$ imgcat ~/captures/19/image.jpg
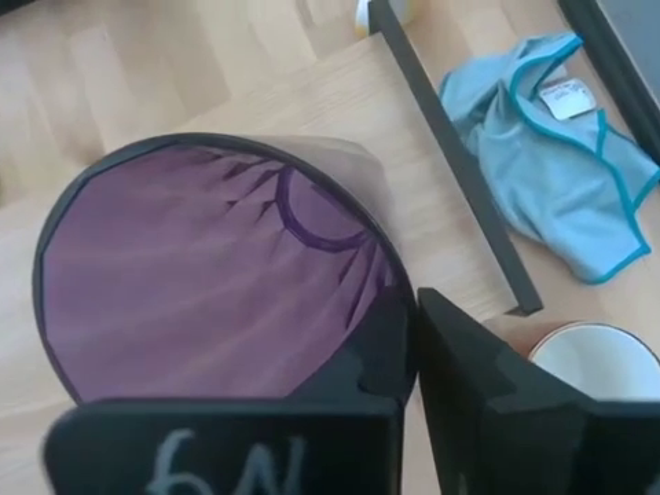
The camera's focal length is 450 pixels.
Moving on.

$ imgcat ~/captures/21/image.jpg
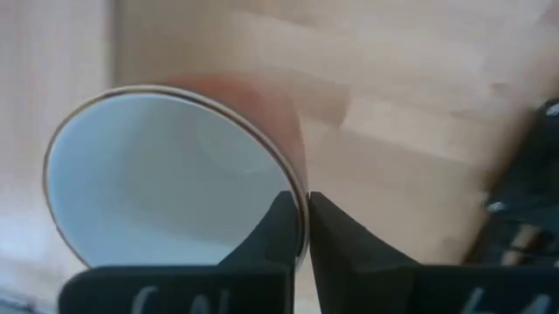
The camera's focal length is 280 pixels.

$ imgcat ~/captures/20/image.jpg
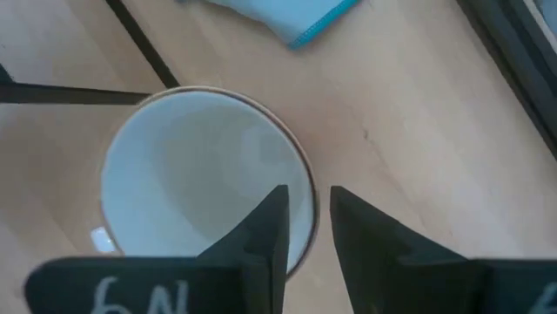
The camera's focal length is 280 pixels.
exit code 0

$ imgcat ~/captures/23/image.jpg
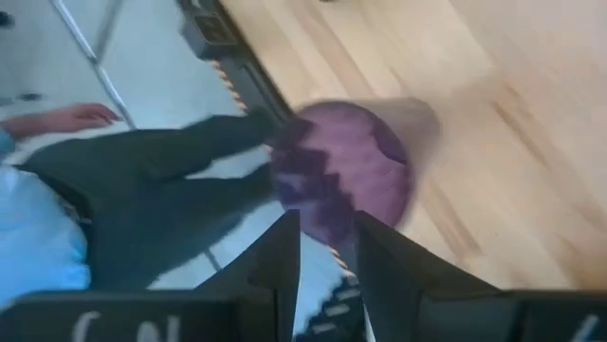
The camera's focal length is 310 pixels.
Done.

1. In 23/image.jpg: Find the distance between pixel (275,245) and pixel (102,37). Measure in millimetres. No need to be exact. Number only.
2353
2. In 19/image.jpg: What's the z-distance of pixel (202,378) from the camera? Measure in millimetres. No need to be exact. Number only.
136
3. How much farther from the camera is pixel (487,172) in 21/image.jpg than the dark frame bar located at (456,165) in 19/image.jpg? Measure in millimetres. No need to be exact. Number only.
54
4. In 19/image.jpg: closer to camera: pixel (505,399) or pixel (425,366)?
pixel (505,399)
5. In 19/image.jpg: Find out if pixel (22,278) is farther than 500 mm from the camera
No.
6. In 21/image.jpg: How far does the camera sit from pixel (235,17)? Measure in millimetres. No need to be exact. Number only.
297
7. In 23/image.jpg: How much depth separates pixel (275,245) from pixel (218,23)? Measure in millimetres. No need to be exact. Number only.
289
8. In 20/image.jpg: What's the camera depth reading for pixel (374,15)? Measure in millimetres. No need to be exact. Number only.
203
